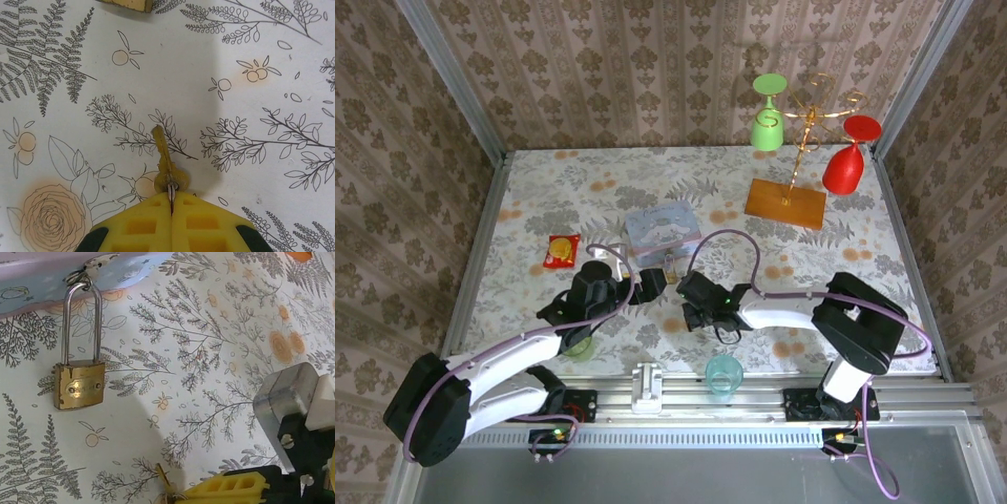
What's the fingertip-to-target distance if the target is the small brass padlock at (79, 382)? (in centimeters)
About 11.6 centimeters
